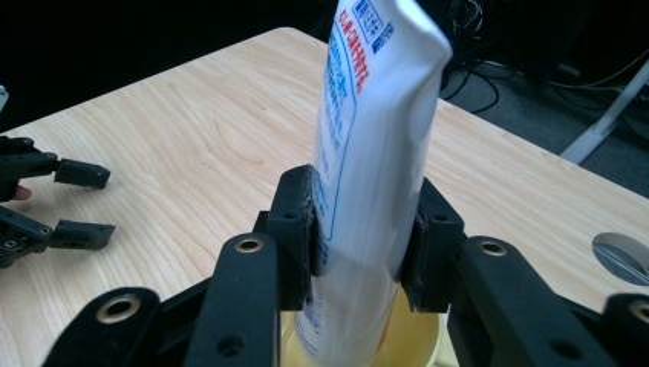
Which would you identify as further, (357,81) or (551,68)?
(551,68)

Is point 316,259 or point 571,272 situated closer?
point 316,259

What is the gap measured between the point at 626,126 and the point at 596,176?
1.476 metres

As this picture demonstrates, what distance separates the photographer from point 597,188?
1.064 feet

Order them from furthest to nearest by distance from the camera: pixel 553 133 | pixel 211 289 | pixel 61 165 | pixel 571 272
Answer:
pixel 553 133 → pixel 61 165 → pixel 571 272 → pixel 211 289

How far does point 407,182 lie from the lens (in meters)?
0.066

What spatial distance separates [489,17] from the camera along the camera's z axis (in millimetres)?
1570

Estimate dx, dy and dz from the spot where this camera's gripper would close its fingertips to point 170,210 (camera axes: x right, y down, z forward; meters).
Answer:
(-0.150, 0.016, 0.195)

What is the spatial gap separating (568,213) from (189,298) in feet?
1.139

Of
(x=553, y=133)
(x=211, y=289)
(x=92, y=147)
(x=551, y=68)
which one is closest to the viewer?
(x=211, y=289)

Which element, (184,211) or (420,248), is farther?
(184,211)

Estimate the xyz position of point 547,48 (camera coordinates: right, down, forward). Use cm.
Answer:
(86.8, -52.9, 127.5)

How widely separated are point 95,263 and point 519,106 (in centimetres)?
166.4

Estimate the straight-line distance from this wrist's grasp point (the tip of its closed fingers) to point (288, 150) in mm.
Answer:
257

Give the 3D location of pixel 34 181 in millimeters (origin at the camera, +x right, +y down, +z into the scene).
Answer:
(-290, -3, 331)

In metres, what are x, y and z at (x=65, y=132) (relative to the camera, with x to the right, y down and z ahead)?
(-0.301, -0.061, 0.385)

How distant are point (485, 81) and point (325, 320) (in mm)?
1793

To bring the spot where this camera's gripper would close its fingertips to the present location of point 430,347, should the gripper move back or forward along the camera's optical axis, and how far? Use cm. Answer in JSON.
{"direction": "forward", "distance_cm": 2.6}

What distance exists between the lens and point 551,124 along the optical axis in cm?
139.2

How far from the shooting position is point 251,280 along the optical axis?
6.3 cm

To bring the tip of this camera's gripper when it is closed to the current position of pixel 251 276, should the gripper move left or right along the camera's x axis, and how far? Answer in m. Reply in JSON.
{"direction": "left", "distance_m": 0.023}

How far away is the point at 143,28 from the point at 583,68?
1.864 meters

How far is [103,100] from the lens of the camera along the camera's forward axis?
1.397 ft

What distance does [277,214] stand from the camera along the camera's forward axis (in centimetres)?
8.0

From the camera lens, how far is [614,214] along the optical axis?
0.303m

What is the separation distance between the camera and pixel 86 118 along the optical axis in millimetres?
402

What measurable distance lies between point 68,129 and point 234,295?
44.3cm
